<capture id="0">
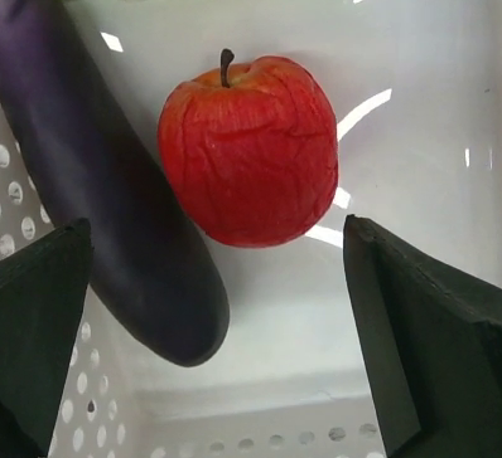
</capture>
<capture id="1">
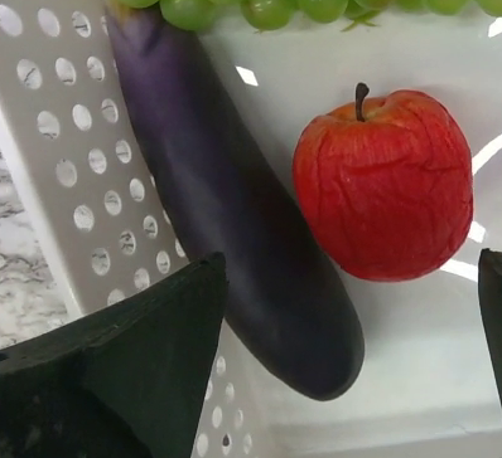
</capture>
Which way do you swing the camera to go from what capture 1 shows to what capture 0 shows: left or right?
right
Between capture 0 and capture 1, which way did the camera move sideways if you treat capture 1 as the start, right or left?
right
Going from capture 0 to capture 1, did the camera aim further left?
yes
